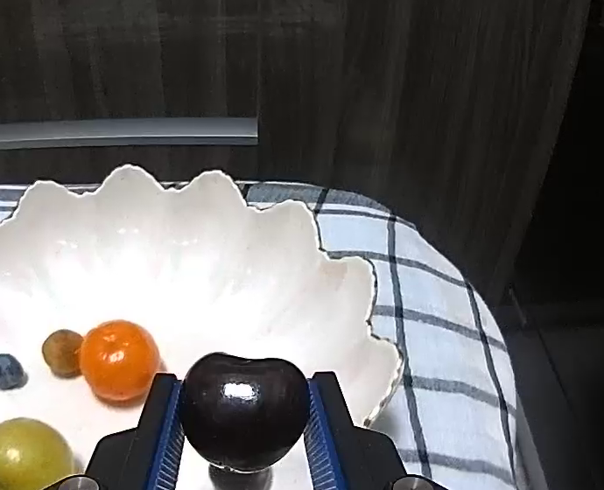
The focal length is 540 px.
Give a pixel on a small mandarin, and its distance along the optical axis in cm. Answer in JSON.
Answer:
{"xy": [119, 360], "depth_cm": 26.6}

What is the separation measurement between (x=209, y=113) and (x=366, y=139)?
20.6cm

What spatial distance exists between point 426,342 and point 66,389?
0.220 meters

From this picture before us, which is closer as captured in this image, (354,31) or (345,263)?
(345,263)

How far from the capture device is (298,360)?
0.298m

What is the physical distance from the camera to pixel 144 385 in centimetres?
27.2

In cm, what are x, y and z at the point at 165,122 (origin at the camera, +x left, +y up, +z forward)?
(17.4, 15.9, 66.6)

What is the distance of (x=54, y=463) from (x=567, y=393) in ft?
2.140

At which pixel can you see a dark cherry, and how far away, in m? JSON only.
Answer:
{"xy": [243, 412], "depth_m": 0.105}

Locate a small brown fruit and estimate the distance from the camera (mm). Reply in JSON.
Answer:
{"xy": [64, 351], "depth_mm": 281}

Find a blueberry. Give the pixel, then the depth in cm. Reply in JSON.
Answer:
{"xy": [5, 373], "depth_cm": 27.1}

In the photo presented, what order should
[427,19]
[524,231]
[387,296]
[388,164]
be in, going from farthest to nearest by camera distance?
[524,231] → [388,164] → [427,19] → [387,296]

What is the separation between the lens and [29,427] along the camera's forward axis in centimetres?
21.4

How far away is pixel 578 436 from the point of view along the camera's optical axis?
2.011 ft

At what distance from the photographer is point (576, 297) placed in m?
0.640

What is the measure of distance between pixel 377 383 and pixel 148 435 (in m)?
0.163

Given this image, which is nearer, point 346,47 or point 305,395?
point 305,395

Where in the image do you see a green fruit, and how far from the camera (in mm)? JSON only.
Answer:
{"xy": [24, 460], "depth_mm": 202}

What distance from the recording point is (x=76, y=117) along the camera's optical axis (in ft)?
2.130

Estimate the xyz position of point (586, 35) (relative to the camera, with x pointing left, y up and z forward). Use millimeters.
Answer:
(-355, 253, 562)

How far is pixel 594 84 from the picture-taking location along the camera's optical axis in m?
0.562

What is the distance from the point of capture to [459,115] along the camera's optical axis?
68.4 centimetres
